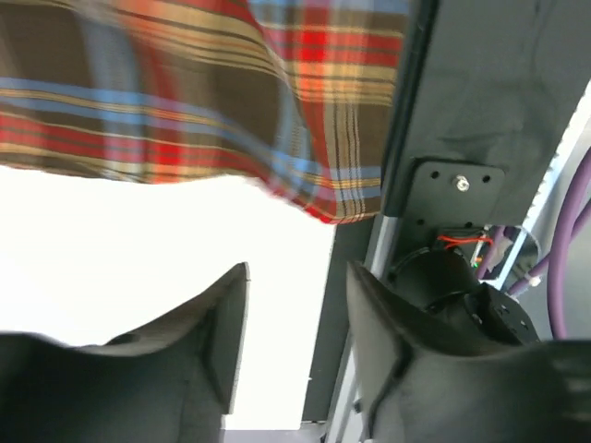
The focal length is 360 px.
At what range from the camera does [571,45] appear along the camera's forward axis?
0.766 feet

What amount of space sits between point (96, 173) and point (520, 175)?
0.32 m

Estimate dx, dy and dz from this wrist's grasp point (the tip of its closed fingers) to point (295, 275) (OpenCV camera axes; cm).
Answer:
(-0.3, 2.8, 17.0)

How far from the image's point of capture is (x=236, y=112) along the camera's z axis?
0.796 feet

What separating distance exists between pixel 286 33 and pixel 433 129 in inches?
4.75

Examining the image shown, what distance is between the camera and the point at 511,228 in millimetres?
310

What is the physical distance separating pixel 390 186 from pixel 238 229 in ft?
0.41

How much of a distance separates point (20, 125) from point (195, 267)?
0.515 ft

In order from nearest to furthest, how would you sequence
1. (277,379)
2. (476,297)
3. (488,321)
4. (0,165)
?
(488,321), (476,297), (0,165), (277,379)

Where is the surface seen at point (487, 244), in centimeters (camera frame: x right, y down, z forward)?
(16.3, 1.9, 31.4)

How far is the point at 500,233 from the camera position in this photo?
0.31 m

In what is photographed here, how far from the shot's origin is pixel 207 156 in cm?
25.8

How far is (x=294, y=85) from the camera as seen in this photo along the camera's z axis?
0.779 feet

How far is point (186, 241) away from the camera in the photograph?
29.5cm

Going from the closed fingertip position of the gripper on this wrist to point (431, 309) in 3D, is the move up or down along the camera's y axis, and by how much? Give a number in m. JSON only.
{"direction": "down", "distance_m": 0.042}

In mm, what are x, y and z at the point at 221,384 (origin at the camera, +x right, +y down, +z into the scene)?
(-22, 44, 97)

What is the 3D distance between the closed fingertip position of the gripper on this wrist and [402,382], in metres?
0.08

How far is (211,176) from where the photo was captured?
26.7 centimetres

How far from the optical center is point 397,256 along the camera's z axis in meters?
0.30

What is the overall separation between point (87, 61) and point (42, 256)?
16.9cm

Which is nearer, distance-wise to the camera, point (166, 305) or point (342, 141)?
point (342, 141)

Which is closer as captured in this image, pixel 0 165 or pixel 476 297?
pixel 476 297

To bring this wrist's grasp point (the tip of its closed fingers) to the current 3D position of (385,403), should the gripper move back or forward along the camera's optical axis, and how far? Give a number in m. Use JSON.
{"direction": "back", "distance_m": 0.066}

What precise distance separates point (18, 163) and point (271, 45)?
193 millimetres

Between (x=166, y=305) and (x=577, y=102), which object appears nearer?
(x=577, y=102)

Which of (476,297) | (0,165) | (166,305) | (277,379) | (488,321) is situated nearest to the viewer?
(488,321)

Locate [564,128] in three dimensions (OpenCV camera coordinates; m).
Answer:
(0.193, -0.069, 0.262)
